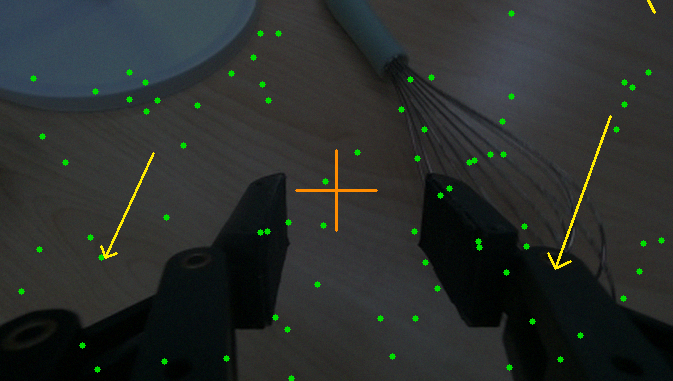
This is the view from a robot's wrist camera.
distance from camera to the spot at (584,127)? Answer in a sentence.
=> The scene depth at the spot at (584,127) is 23.0 cm.
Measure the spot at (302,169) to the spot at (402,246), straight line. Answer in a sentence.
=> The 3D distance between the spot at (302,169) and the spot at (402,246) comes to 7.1 cm.
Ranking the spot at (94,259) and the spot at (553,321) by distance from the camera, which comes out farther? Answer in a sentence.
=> Between the spot at (94,259) and the spot at (553,321), the object deeper in the scene is the spot at (94,259).
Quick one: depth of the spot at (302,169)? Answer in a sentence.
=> The spot at (302,169) is at a depth of 19.9 cm.
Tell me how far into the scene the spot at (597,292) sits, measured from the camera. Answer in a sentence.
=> The estimated depth of the spot at (597,292) from the camera is 6.0 cm.
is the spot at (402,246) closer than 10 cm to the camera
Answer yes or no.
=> No
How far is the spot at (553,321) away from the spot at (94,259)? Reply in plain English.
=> Straight-line distance, the spot at (553,321) to the spot at (94,259): 18.9 cm.
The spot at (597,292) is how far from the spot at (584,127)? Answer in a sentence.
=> The segment joining the spot at (584,127) and the spot at (597,292) has a length of 21.8 cm.
